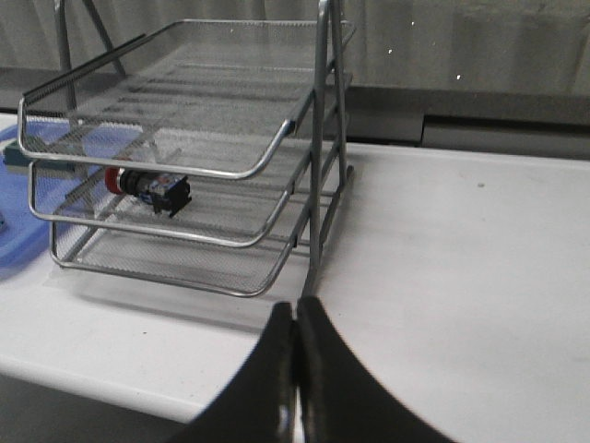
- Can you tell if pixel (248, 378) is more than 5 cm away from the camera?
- yes
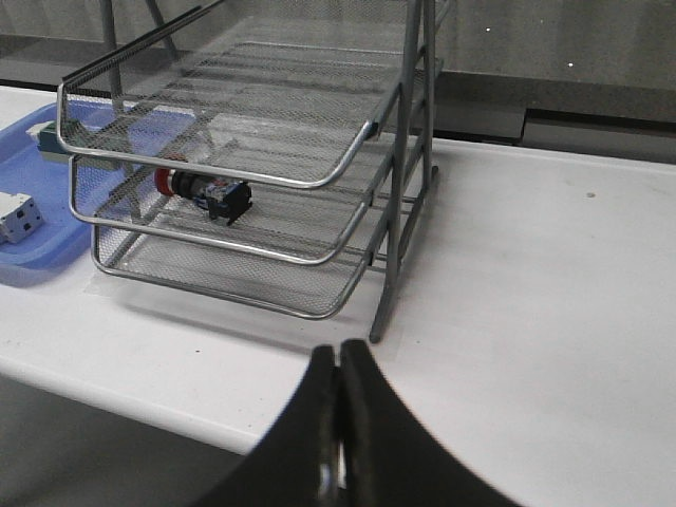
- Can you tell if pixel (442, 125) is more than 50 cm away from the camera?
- yes
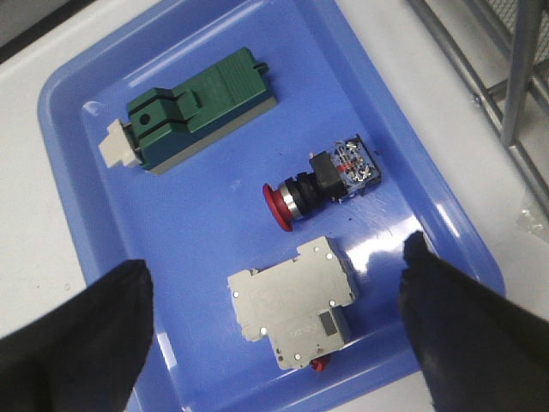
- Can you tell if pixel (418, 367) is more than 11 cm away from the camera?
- yes
